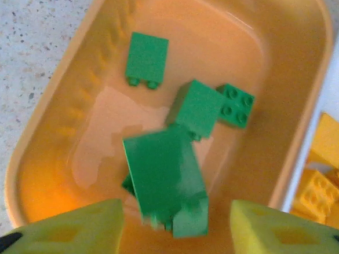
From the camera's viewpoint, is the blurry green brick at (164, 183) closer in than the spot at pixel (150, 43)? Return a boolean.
True
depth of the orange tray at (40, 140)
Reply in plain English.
The camera is 13.5 cm from the orange tray at (40, 140).
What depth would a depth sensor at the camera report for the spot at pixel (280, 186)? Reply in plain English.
Roughly 15.5 cm.
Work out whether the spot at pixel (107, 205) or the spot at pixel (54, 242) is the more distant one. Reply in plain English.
The spot at pixel (107, 205) lies farther out.
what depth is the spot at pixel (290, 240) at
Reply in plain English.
Roughly 6.9 cm.
